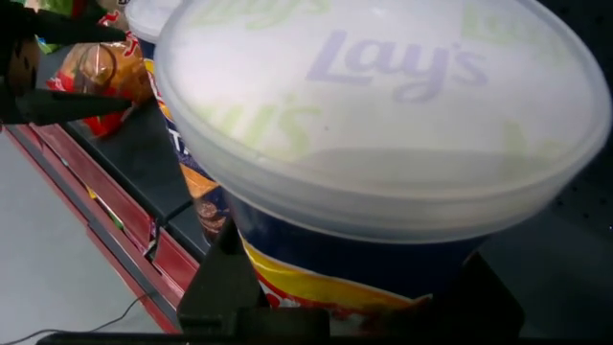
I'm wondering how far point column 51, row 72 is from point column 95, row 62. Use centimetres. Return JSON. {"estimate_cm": 18.2}
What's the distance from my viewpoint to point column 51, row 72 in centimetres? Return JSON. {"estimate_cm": 50.5}
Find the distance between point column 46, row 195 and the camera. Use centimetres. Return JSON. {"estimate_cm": 139.3}
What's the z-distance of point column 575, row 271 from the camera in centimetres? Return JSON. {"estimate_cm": 30.3}
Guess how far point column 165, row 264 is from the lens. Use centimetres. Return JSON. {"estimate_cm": 30.0}
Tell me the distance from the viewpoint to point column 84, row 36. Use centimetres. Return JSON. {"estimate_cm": 32.0}
